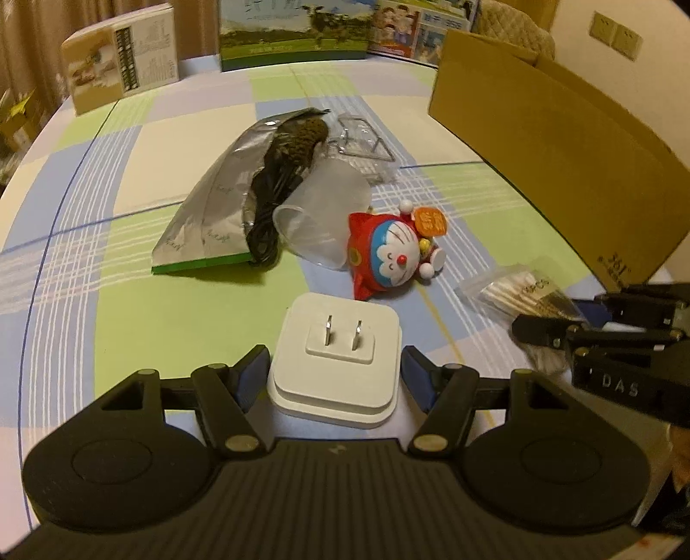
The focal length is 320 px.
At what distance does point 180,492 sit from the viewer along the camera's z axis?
4.2 cm

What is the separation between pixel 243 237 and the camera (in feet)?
0.564

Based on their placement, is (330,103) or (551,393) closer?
(551,393)

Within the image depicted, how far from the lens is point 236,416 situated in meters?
0.070

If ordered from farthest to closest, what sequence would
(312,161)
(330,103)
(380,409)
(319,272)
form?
1. (330,103)
2. (312,161)
3. (319,272)
4. (380,409)

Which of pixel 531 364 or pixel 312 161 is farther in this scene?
pixel 312 161

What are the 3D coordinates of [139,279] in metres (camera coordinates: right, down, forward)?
(-0.136, 0.003, 0.192)

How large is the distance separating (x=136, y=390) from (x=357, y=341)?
9.4 centimetres

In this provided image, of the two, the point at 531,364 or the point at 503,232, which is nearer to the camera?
the point at 531,364

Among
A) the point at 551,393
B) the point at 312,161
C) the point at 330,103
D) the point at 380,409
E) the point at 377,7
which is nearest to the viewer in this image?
the point at 551,393

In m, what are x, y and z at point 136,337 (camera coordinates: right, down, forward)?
(-0.123, 0.038, 0.166)

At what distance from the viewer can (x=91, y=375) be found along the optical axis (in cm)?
14.6

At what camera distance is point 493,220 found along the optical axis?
264mm

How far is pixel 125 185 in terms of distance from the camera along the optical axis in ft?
0.807

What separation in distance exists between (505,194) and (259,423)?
0.302 metres

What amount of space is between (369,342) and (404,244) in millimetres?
62

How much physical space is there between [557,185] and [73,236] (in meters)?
0.440

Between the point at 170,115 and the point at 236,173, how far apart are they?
0.793ft

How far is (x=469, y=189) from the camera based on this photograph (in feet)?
0.945

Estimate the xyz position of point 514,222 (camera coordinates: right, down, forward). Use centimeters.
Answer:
(16.4, -4.8, 26.7)

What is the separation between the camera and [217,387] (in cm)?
8.6

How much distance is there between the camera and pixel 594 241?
226mm

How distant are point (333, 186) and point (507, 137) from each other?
21.0 cm
